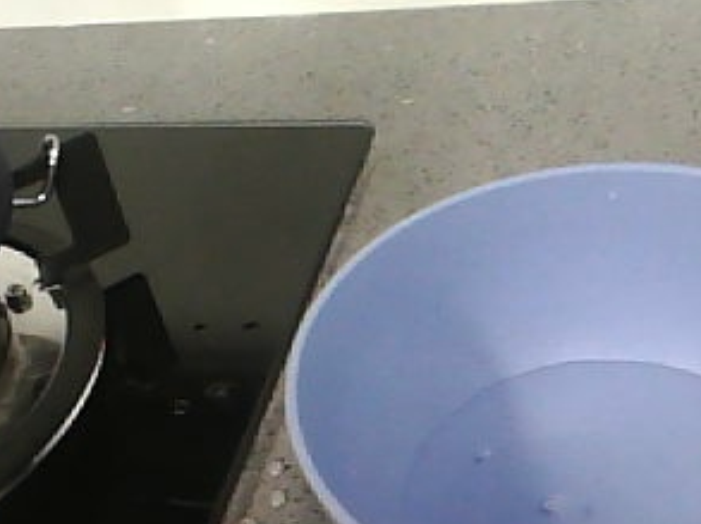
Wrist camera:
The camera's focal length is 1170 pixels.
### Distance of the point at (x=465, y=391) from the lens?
13.5in.

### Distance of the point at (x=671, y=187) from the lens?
12.8in.

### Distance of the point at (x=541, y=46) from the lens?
20.9in.

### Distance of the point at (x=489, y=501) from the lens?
12.8in.

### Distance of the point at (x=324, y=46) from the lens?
22.2in.

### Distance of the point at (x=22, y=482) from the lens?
14.3in.

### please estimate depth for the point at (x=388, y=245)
12.6in.

